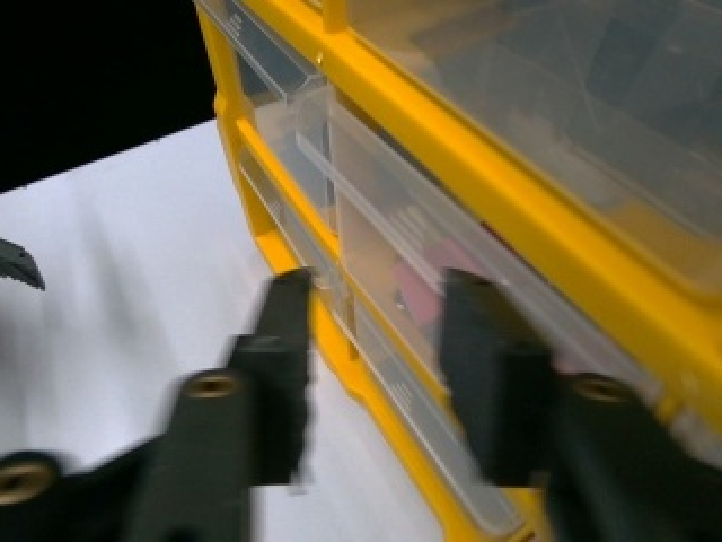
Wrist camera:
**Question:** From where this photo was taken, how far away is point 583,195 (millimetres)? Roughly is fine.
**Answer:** Roughly 92 mm.

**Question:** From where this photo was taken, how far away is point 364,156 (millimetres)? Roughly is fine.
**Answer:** Roughly 155 mm.

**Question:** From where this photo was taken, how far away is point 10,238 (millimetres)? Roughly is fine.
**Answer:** Roughly 391 mm.

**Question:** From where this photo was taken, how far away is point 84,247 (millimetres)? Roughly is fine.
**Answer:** Roughly 382 mm.

